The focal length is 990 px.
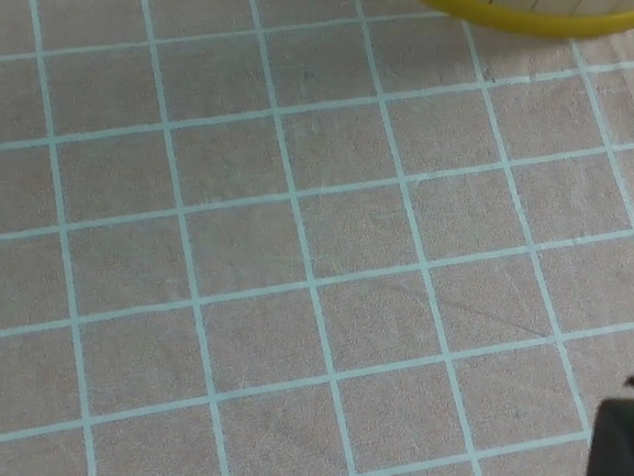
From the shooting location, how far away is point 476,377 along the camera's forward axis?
0.403 metres

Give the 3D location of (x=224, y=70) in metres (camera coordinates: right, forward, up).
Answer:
(-0.041, 0.435, 0.074)

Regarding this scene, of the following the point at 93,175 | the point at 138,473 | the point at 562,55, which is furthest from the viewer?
the point at 562,55

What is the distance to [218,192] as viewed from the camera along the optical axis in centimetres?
41.4

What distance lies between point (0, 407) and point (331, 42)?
21.3 centimetres

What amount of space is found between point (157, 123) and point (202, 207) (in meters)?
0.043

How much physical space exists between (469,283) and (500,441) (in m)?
0.066

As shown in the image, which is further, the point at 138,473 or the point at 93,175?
the point at 93,175

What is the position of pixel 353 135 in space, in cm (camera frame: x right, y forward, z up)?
(1.6, 43.4, 4.5)

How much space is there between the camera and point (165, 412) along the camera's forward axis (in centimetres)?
37.7

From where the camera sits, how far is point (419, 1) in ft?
1.521

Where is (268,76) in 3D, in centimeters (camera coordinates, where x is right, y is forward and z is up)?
(-2.1, 43.8, 7.2)

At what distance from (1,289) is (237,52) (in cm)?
14.6

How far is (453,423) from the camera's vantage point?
0.395 metres

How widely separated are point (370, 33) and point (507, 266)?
123mm

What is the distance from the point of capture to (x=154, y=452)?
37.1cm

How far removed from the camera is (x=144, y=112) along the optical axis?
16.61 inches

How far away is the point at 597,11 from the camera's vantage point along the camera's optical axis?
45.0cm

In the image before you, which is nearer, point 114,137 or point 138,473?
point 138,473

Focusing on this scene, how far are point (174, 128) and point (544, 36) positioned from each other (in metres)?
0.179

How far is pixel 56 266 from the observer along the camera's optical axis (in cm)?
39.1

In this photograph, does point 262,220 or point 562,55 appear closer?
point 262,220

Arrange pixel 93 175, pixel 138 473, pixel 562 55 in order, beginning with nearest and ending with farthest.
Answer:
pixel 138 473 < pixel 93 175 < pixel 562 55
